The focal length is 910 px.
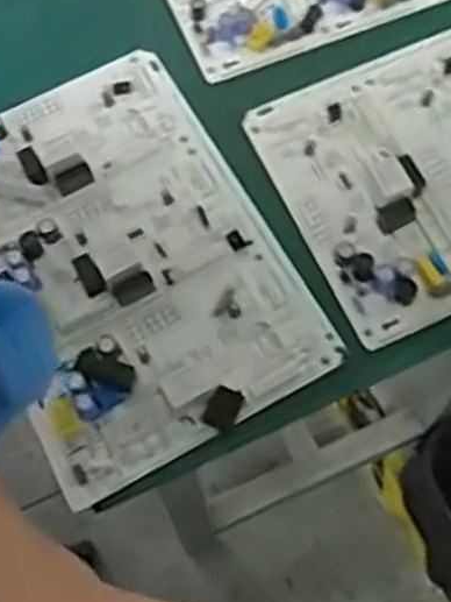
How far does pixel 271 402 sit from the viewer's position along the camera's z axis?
47.0cm

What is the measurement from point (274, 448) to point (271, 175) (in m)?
0.48

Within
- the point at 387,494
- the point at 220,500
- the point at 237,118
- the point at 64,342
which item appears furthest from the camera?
the point at 387,494

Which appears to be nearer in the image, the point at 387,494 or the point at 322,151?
the point at 322,151

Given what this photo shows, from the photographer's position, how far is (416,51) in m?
0.53

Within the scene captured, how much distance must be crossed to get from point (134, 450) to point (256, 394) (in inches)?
2.62

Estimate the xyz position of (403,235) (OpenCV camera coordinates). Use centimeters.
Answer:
(9.7, -3.6, 49.9)

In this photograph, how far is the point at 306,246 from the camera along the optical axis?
496 millimetres

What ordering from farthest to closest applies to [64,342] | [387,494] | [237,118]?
[387,494] > [237,118] > [64,342]

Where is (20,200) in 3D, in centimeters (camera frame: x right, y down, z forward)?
(-11.6, -5.6, 50.7)

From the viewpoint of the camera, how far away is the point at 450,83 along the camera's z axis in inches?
20.69

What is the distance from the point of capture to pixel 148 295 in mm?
485

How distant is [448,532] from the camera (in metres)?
1.01

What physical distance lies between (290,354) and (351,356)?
0.03 meters

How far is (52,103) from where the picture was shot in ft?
1.74

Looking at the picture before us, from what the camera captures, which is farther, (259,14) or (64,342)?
(259,14)

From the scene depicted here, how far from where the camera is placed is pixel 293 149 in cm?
51.7

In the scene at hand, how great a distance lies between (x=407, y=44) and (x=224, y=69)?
4.36 inches

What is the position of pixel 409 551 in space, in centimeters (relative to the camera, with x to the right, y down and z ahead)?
(19.4, 26.1, 102.2)

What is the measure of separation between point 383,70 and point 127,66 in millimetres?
154

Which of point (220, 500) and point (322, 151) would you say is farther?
point (220, 500)

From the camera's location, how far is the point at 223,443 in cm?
46.7

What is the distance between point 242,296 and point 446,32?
0.21 meters
